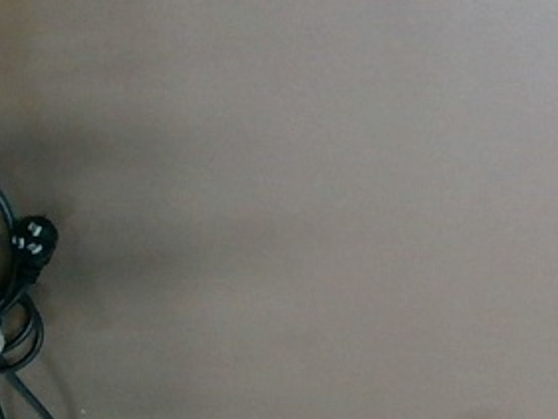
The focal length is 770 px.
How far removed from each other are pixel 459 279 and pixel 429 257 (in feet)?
0.10

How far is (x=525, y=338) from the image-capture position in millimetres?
635

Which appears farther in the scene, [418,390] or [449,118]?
[418,390]

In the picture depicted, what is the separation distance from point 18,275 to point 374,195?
283 mm

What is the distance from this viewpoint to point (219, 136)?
617 mm

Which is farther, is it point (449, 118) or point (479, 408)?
point (479, 408)

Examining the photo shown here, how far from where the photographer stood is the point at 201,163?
24.60 inches

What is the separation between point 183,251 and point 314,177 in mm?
124

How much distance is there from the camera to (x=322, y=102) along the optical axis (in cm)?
60.0

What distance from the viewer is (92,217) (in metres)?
0.65

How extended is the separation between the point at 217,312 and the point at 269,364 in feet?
0.20

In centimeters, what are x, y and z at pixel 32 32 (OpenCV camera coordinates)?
(-18.6, -13.6, 61.1)

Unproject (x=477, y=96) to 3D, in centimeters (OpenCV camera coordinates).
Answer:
(15.5, -8.8, 58.4)

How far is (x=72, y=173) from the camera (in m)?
0.64

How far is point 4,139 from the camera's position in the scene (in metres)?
0.64

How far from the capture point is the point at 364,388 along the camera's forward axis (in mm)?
662

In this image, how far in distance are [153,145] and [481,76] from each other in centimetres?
26.3

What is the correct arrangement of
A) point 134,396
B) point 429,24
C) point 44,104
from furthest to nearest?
point 134,396 → point 44,104 → point 429,24

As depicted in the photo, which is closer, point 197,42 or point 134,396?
point 197,42

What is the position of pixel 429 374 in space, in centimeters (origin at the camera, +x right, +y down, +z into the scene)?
(12.9, 14.0, 65.3)

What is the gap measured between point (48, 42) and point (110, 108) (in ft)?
0.22

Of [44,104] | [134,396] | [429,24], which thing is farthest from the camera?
[134,396]

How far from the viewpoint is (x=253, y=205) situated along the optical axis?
62.9cm
